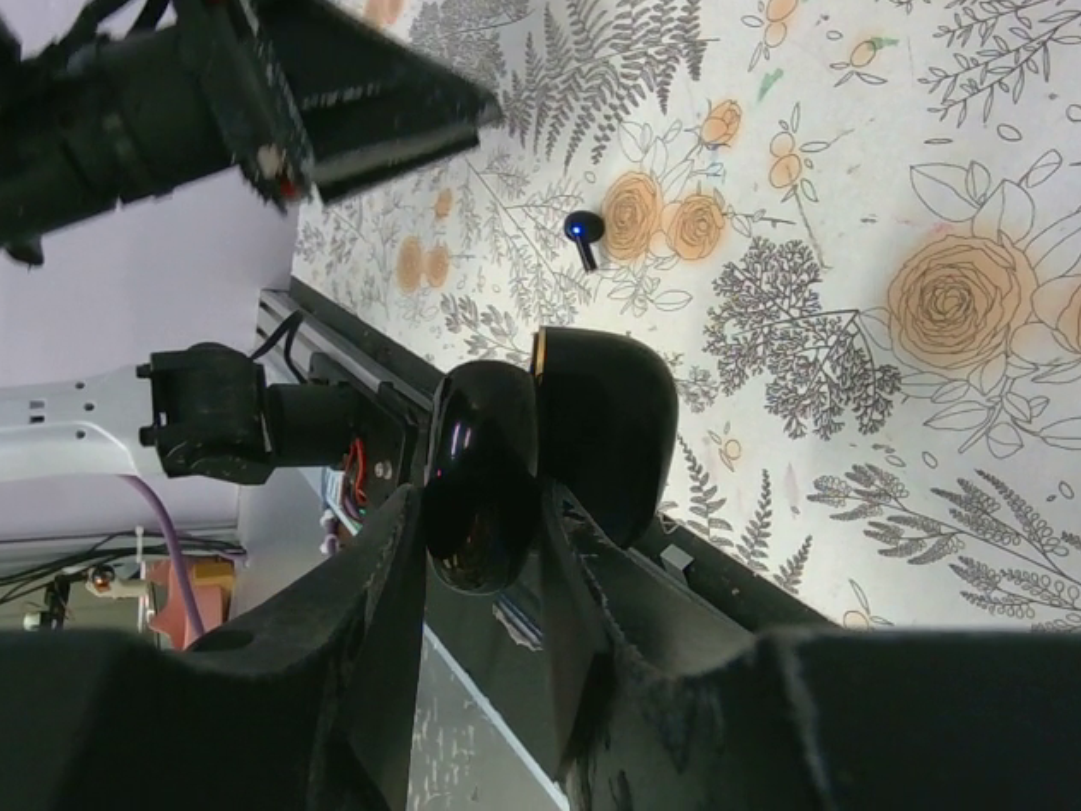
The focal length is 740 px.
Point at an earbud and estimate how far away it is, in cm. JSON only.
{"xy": [582, 221], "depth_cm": 33.6}
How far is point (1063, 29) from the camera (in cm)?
19.1
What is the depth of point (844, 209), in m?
0.242
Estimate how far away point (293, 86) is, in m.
0.264
